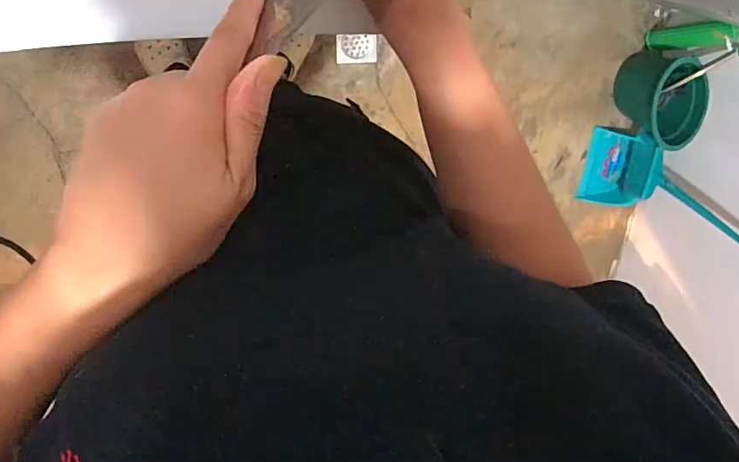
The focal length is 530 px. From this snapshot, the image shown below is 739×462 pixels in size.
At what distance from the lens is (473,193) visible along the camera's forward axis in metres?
0.297

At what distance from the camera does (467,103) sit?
284 millimetres

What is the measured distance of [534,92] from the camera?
4.845 feet

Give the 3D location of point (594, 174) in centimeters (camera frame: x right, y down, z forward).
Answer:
(78.1, -16.7, 169.6)

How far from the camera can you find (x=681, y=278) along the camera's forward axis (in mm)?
1644

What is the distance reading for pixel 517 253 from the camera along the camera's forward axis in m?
0.306

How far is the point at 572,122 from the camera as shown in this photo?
5.044ft

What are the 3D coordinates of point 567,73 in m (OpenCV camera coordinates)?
(0.595, -0.434, 1.423)

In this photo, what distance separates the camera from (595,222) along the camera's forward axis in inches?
72.88

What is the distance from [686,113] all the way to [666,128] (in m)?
0.100

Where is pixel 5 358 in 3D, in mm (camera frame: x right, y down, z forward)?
(-156, 63, 188)

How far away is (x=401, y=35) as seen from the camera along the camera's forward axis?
0.872ft

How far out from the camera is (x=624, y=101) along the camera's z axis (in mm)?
1599
